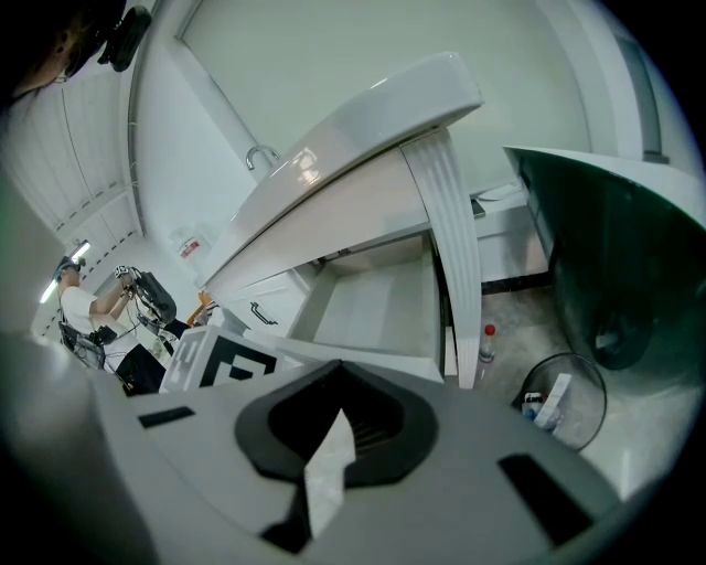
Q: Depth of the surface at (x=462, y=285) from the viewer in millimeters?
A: 213 millimeters.
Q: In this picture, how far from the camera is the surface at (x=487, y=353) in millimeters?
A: 445 millimeters.
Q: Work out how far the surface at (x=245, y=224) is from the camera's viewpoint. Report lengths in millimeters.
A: 234 millimeters.
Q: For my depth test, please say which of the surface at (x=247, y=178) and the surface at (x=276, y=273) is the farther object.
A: The surface at (x=247, y=178).
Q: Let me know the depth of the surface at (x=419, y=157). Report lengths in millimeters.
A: 132 millimeters.
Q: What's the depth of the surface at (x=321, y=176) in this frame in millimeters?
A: 147 millimeters.
